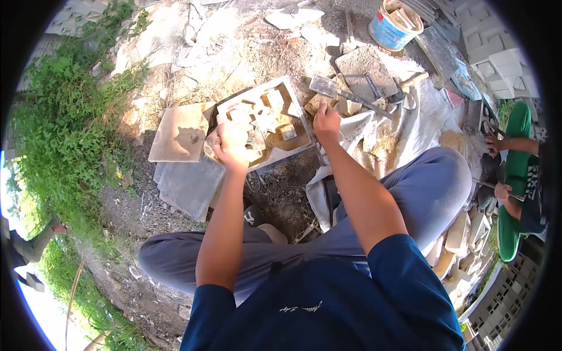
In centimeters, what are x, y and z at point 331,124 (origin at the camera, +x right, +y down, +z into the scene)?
(13.9, -14.7, 43.2)

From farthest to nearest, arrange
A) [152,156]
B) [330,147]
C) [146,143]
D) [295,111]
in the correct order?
[146,143] > [152,156] > [295,111] > [330,147]

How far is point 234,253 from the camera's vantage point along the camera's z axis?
33.1 centimetres

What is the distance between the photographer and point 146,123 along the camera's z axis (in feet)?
2.159

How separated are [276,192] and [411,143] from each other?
0.578 meters

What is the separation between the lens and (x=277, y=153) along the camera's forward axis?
20.06 inches

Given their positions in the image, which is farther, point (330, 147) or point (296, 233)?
point (296, 233)

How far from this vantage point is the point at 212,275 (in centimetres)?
29.5

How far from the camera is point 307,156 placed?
0.632 metres

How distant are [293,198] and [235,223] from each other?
0.355m

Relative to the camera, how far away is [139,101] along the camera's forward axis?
63.4 cm

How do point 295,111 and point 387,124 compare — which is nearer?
point 295,111

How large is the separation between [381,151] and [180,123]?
0.775 metres

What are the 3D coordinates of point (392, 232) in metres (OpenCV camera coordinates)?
(0.182, 0.080, 0.235)

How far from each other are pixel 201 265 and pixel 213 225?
8.8cm

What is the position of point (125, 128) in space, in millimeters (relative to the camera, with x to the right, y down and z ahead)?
(-785, -275, 653)

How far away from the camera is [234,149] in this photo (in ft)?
1.036

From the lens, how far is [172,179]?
24.56 inches

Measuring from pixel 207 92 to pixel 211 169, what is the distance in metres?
0.321

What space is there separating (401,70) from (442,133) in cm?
33.6

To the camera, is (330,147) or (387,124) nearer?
(330,147)

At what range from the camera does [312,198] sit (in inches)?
25.12

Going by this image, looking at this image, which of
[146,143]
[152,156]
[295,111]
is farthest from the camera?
[146,143]
